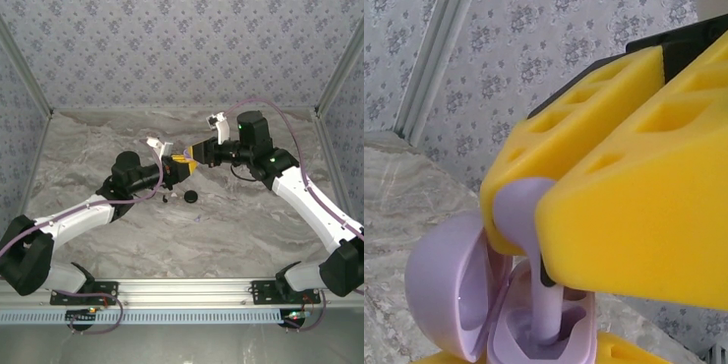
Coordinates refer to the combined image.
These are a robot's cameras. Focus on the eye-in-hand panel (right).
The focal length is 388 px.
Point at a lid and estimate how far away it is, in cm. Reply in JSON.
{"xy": [449, 284], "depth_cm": 6.3}
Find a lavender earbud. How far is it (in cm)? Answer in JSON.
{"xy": [525, 213], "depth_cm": 6.8}
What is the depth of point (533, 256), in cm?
6.9
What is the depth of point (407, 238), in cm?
52.1
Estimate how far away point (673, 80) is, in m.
0.074
